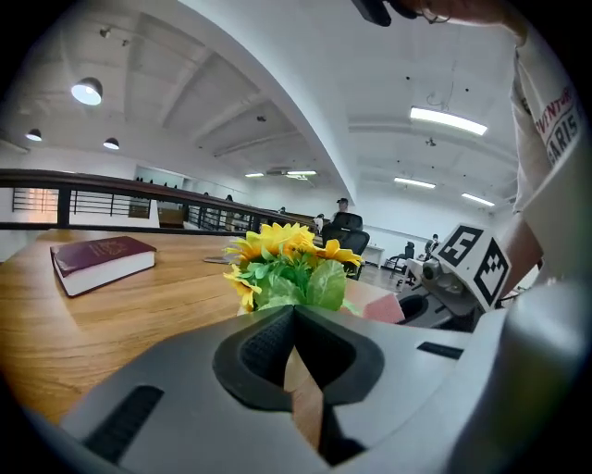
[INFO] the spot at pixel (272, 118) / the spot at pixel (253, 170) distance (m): 3.0
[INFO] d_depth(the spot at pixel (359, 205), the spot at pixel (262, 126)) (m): 1.9
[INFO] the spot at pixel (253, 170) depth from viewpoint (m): 5.5
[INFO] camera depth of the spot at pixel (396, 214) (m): 4.4
